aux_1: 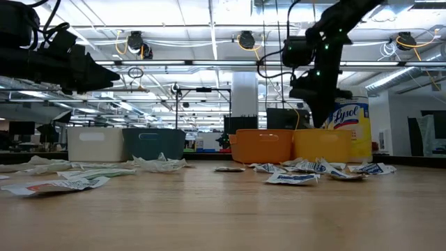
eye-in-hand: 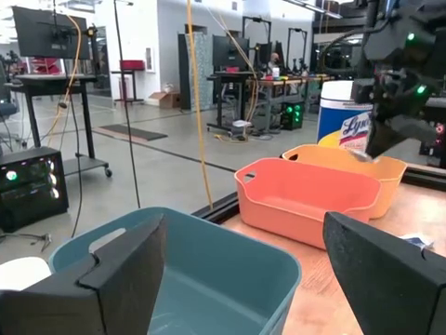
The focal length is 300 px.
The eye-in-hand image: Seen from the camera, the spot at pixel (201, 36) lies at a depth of 4.10 m.
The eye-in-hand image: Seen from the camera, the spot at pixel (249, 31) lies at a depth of 4.78 m.
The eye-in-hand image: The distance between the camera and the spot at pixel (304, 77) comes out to 4.29 m.
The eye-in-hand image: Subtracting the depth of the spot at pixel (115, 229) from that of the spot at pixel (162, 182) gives 2.12 m.
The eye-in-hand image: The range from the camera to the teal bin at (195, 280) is 0.35 m.
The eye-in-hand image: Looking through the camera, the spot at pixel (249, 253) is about 0.30 m away.
